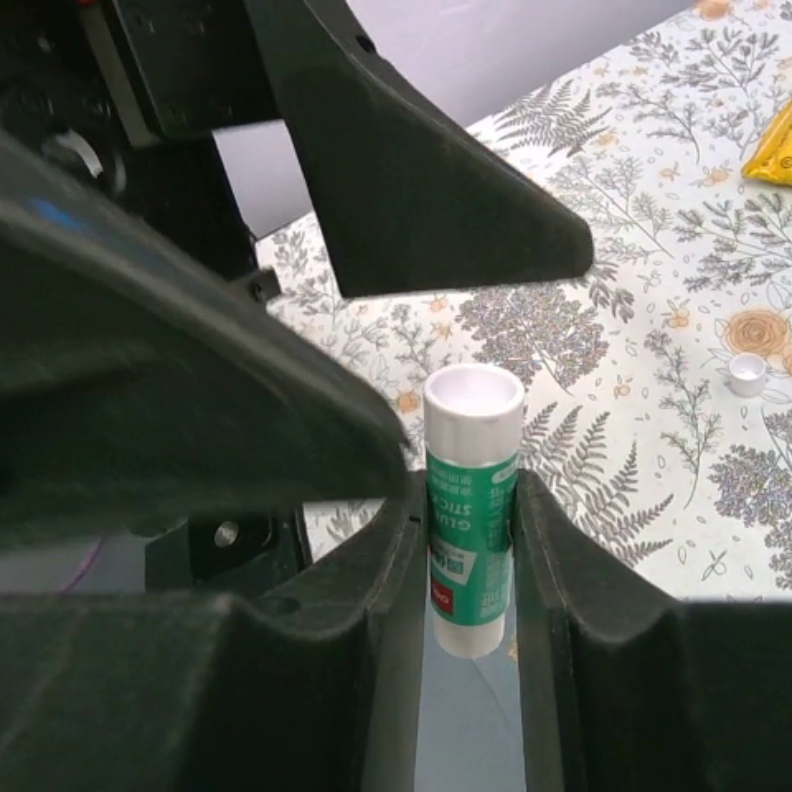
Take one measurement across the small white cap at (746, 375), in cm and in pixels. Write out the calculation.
True span ≈ 2.6 cm
Edge pixels: (746, 353), (746, 396)
Span in the image = 396 - 353 = 43 px
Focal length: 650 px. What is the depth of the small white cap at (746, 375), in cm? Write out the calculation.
Distance from the camera = focal length * true span / span in the image = 650 * 2.6 / 43 = 39.3 cm
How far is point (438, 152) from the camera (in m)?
0.155
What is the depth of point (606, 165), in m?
0.556
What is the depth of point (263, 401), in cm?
7.7
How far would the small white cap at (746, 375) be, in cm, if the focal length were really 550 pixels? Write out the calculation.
Distance from the camera = focal length * true span / span in the image = 550 * 2.6 / 43 = 33.3 cm
